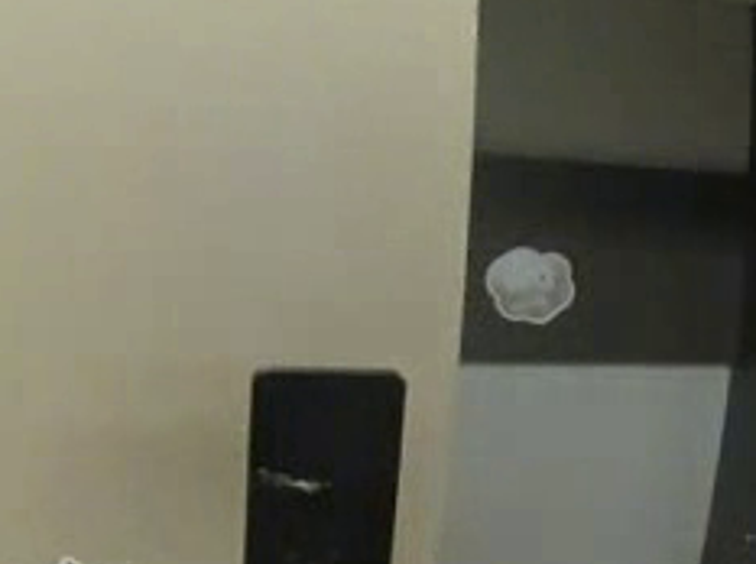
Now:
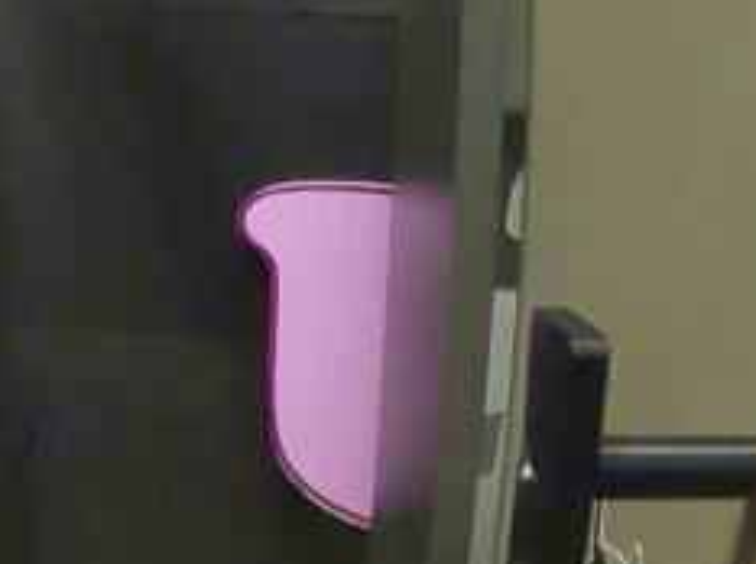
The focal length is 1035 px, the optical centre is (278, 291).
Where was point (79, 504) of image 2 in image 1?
out of view
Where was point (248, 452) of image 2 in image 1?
out of view
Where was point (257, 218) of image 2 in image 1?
out of view
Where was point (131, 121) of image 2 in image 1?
out of view
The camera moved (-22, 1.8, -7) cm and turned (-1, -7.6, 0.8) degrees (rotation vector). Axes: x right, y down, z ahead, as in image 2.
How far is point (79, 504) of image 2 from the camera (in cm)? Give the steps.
Same point in image 1: out of view, so can't triangulate
Depth ≈ 61.8 cm
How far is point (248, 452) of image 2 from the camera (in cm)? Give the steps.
Same point in image 1: out of view, so can't triangulate
Depth ≈ 62.0 cm
